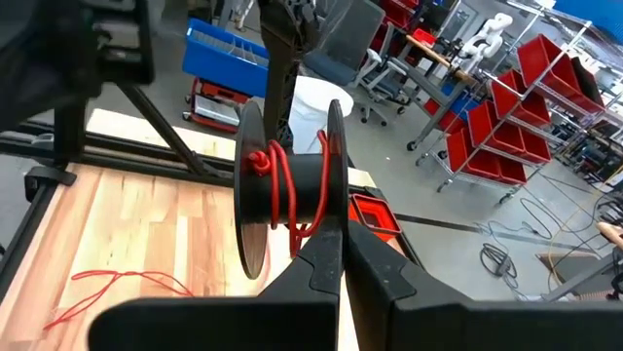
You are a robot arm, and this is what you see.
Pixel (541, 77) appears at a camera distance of 2.7 m.
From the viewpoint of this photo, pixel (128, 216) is 0.5 m away.
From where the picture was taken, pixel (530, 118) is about 3.0 m away.
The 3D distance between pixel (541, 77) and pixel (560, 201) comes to 2.7 m.
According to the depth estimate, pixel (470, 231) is 2.8 m from the camera.
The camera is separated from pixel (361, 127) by 3.6 m.
